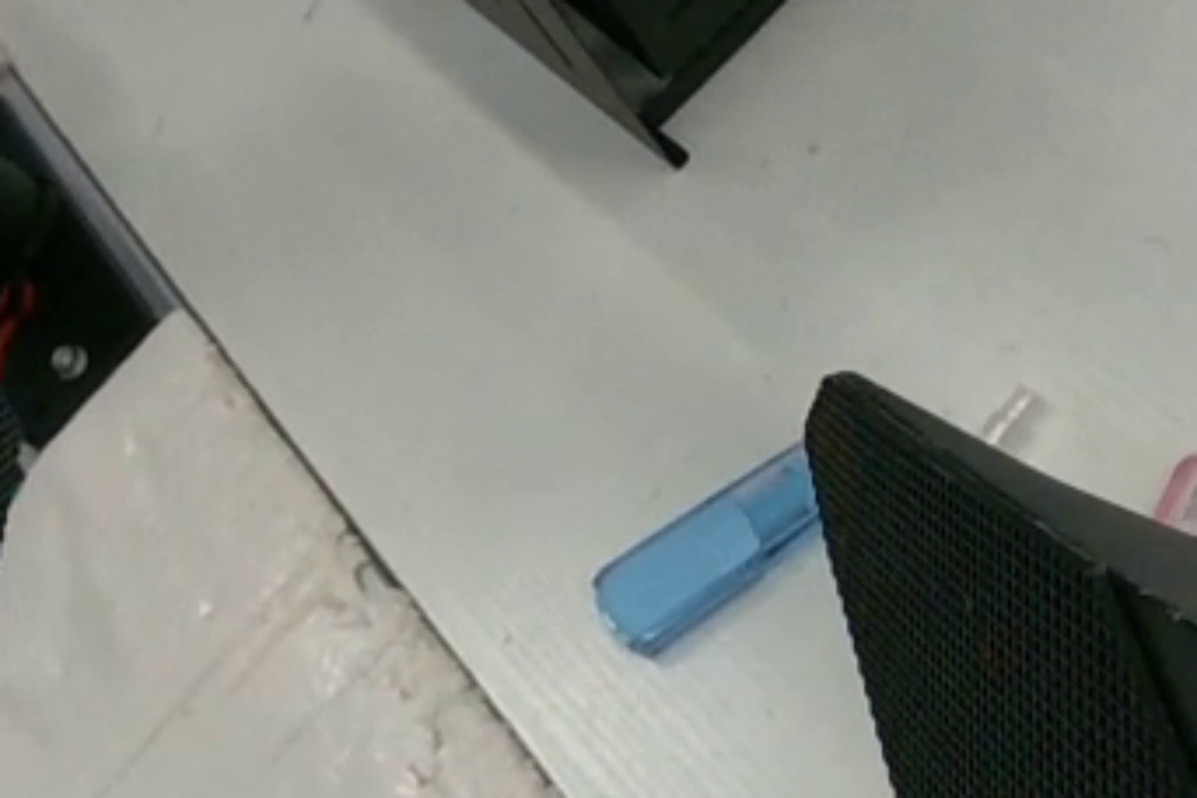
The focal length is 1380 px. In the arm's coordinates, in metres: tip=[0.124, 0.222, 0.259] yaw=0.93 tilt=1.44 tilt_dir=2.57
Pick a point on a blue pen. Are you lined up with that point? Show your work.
Blue pen: pixel (701, 558)
Going straight down, the gripper lands at: (933, 749)
Gap right in the image ≈ -0.049 m
Gap up in the image ≈ 0.053 m
Image right, in the arm's axes = (cos(yaw), sin(yaw)) = (cos(0.93), sin(0.93)) = (0.598, 0.802)
Image up, in the arm's axes = (-sin(yaw), cos(yaw)) = (-0.802, 0.598)
Move = gap right * image right + gap up * image up = -0.049 * (0.598, 0.802) + 0.053 * (-0.802, 0.598) = (-0.072, -0.008) m
Target = tip + move = (0.124, 0.222) + (-0.072, -0.008) = (0.052, 0.214) m
Distance to move = sqrt((-0.072)^2 + (-0.008)^2) = 0.072 m
Lined up (within 0.02 m)? 0.072 >= 0.02, so no
